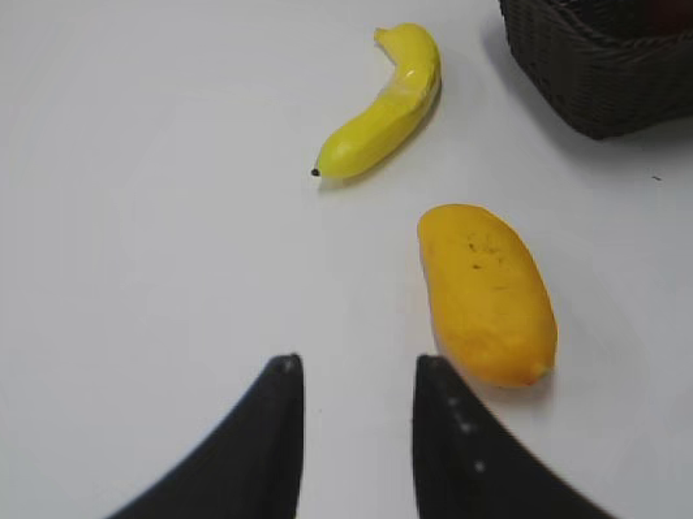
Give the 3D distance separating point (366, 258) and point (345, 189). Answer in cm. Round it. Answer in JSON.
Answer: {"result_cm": 6}
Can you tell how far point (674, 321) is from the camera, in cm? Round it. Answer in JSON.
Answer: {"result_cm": 36}
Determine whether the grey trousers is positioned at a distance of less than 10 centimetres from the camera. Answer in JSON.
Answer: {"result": null}
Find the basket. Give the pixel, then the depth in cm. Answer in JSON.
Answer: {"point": [615, 77], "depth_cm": 38}
